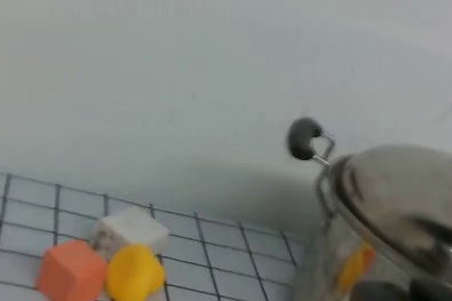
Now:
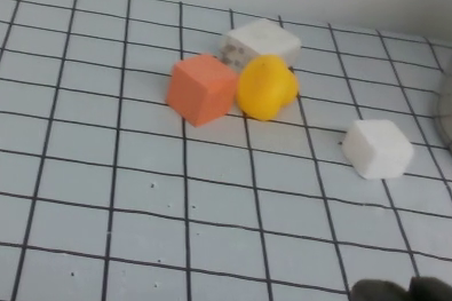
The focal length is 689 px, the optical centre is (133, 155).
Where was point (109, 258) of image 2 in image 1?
out of view
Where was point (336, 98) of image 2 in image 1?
[200, 288]
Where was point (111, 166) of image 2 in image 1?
out of view
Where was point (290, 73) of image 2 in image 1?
[157, 262]
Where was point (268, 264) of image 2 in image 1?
out of view
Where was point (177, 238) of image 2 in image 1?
out of view
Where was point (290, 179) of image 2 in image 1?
out of view
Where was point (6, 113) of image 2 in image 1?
out of view
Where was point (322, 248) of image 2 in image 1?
out of view
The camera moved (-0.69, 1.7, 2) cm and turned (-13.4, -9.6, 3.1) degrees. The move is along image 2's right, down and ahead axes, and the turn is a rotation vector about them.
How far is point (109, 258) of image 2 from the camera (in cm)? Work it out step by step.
In image 1: out of view, so can't triangulate
Estimated depth ≈ 41.2 cm
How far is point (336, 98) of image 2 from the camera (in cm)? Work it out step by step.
In image 1: (200, 288)
Lens distortion: small
With the camera's turn undone = (200, 288) rotated by (13.4, 9.6, -3.1) degrees = (321, 119)
Parallax in y = 119 - 98 = 21 px
Pixels from centre = 119 - 155 = -36 px
Depth = (focal length × move down - pixels from centre × move ahead) / parallax = (689 × 1.7 - (-36) × 2) / 21 = (1171.3 - (-72)) / 21 = 1243.3 / 21 = 59.2 cm
